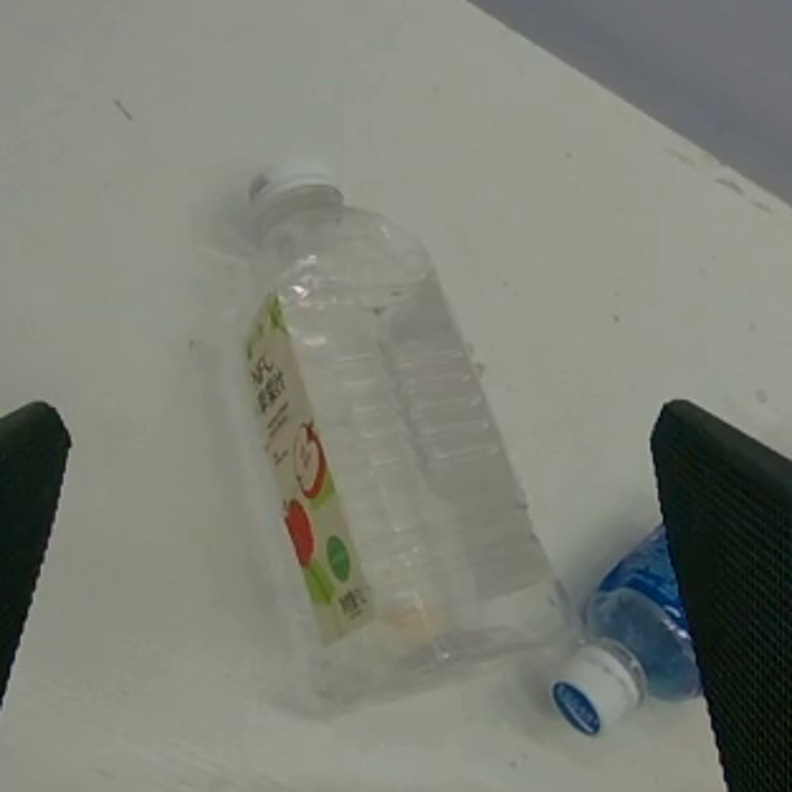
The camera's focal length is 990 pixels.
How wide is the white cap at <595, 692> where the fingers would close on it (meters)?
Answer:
Looks like 0.033 m.
